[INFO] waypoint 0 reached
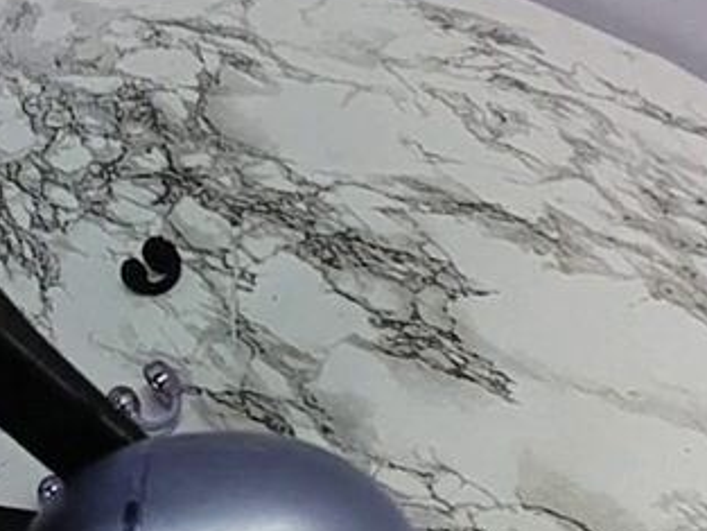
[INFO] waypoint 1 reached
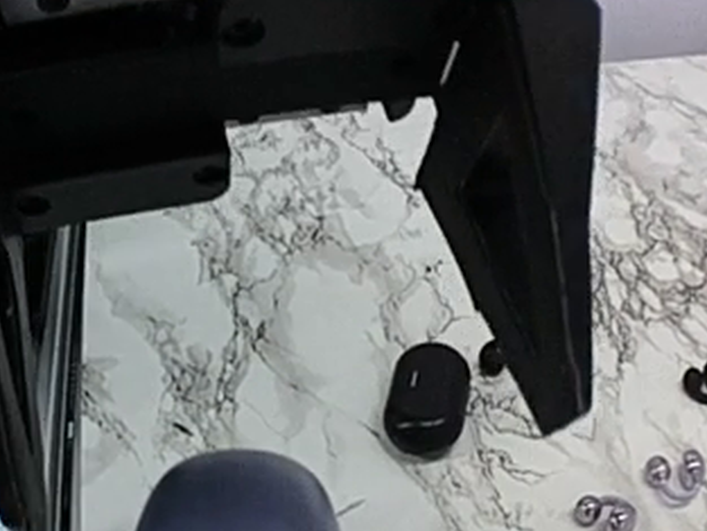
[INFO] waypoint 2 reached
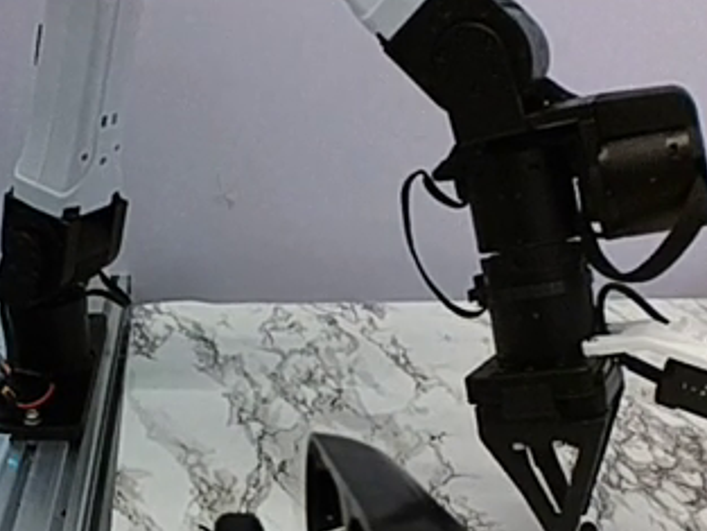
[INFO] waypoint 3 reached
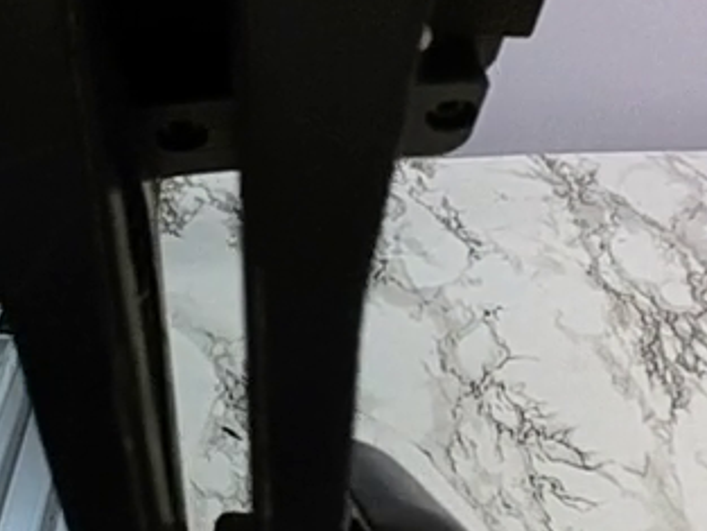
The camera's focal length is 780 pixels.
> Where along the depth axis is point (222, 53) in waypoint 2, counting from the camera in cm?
72.2
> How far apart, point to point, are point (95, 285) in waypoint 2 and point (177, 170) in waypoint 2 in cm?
14.0
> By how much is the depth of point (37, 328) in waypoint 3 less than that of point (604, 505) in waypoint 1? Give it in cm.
29.0
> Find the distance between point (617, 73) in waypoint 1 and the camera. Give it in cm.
70.6
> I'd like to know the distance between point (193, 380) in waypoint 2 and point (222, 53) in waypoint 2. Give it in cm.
32.4
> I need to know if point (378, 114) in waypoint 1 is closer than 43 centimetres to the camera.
No
